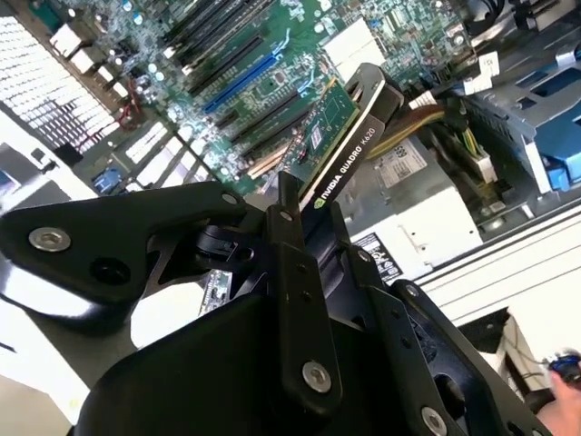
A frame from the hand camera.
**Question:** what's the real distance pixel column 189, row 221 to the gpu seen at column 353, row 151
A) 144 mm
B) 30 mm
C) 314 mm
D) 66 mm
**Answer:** D

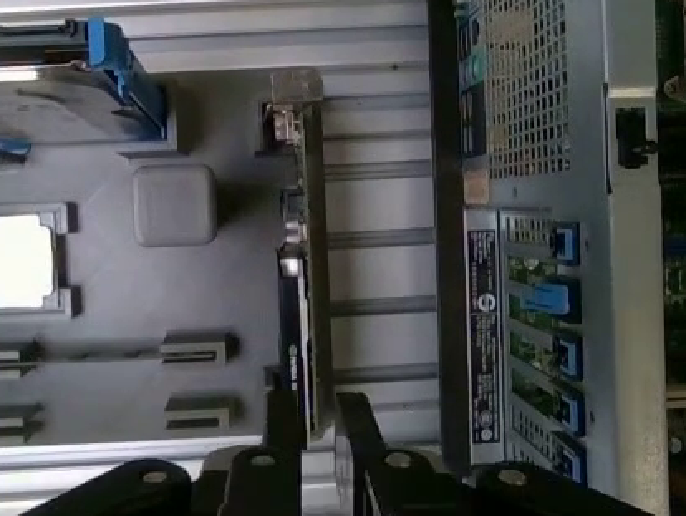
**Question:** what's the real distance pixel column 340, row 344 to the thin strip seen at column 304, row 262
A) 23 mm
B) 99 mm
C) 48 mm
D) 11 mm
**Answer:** B

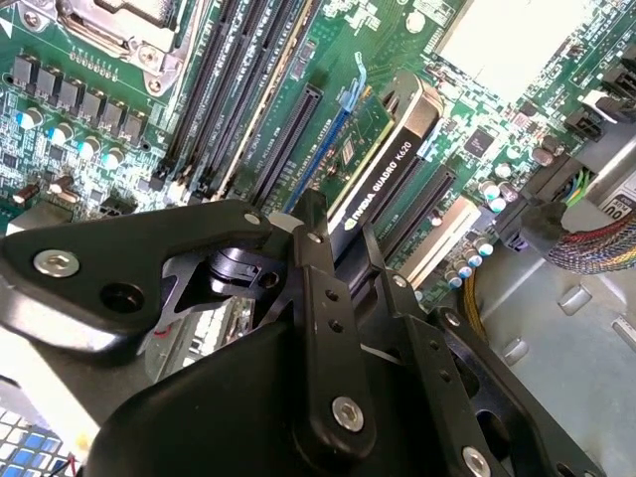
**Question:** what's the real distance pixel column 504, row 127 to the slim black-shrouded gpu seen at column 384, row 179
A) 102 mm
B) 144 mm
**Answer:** A

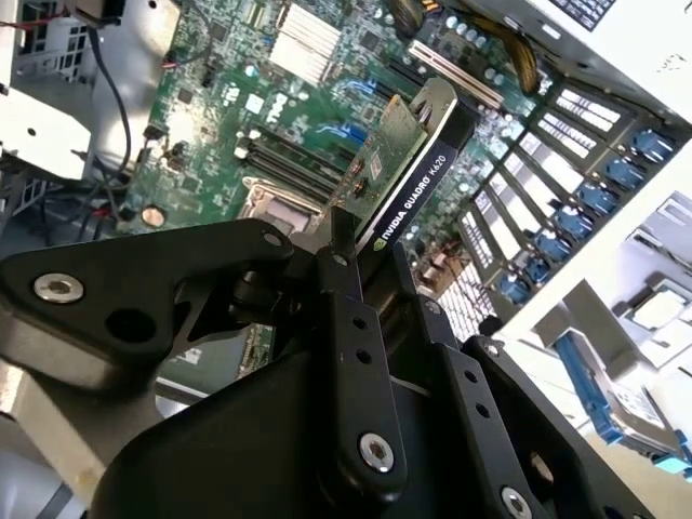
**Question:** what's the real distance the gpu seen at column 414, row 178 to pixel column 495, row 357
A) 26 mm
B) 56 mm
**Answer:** B

